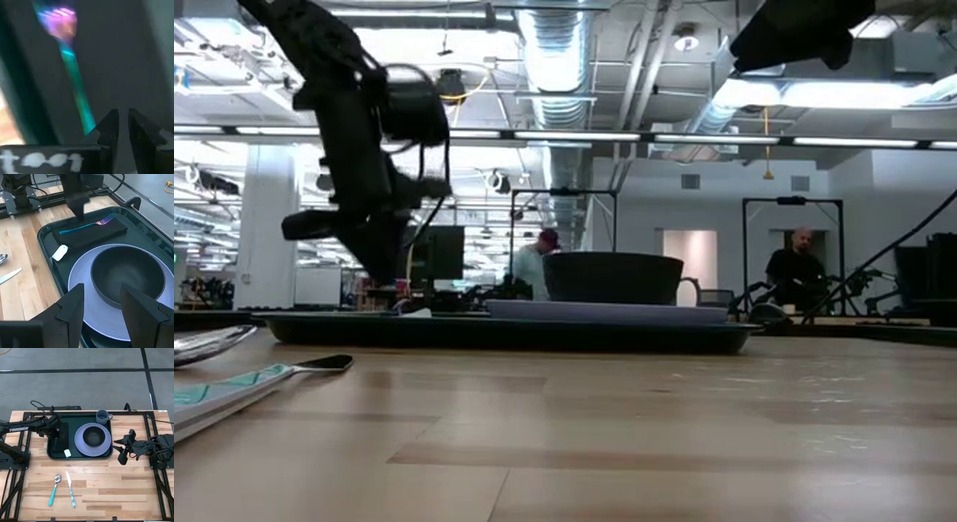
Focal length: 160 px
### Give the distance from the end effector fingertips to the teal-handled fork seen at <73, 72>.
0.072 metres.

